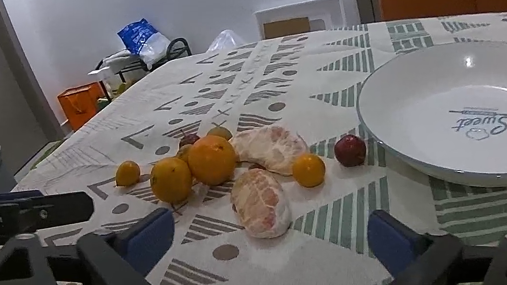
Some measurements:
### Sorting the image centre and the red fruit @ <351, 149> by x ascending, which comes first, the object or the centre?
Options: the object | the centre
the centre

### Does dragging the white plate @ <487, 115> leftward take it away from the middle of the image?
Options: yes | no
no

